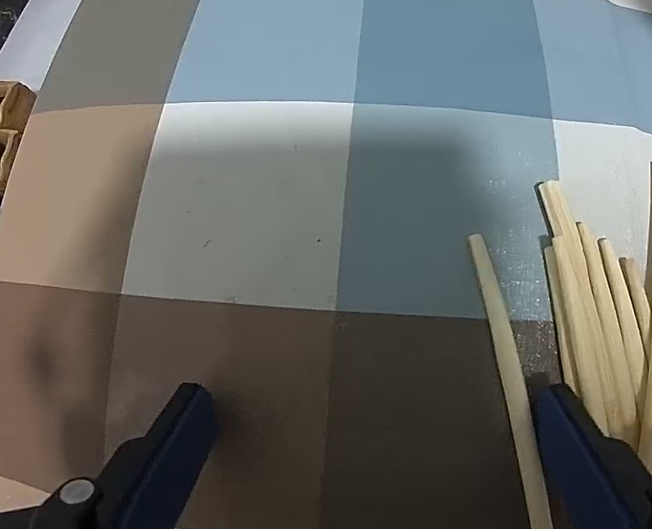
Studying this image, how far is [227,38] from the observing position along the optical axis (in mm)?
153

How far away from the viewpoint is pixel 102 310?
0.131 m

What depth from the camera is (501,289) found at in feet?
0.397

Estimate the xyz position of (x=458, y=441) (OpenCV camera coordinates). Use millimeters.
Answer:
(33, 45, 112)

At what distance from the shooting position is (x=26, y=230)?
0.141 metres

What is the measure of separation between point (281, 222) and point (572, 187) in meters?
0.085

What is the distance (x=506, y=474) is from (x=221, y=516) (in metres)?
0.075

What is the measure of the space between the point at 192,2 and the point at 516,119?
5.00 inches

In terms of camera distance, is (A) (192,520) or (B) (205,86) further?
(B) (205,86)

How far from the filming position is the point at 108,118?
0.149 m

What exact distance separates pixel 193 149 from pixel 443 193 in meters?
0.076

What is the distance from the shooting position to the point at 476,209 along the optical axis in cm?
12.8

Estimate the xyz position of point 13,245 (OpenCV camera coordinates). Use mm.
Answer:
(-108, -7, 140)

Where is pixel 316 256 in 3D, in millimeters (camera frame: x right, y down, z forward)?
(-3, -2, 129)

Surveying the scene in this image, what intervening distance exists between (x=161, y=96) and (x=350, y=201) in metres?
0.076

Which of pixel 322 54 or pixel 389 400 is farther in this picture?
pixel 322 54

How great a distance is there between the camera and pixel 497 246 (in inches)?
4.89

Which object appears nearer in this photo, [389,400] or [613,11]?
[389,400]

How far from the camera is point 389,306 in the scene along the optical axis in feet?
0.404

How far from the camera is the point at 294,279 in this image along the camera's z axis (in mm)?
128

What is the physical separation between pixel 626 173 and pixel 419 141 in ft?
0.218
